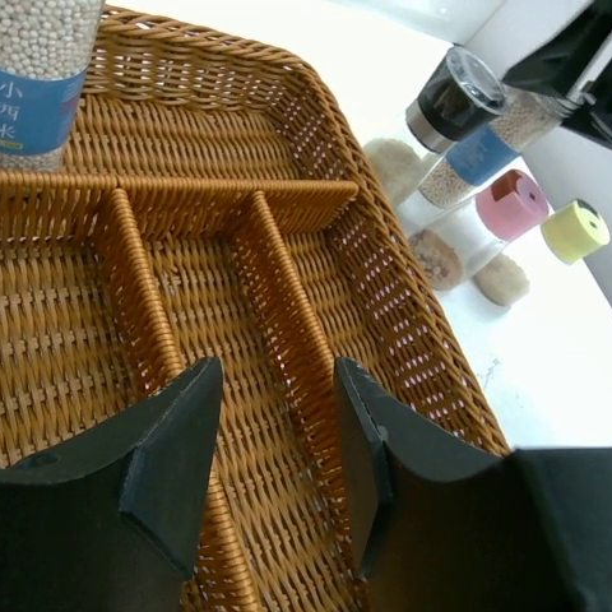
does the wicker tray seen at (x=279, y=273) fall within 34 cm of gripper tips
A: Yes
B: No
Answer:
A
